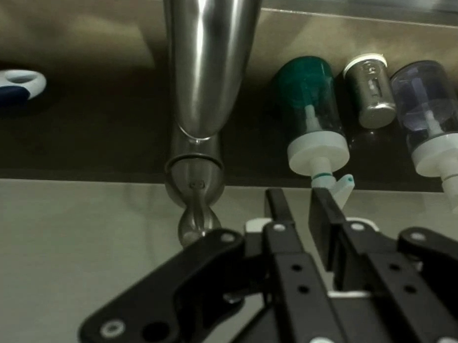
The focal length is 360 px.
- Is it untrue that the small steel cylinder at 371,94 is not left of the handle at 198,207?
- No.
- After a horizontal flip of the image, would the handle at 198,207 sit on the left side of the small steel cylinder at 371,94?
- No.
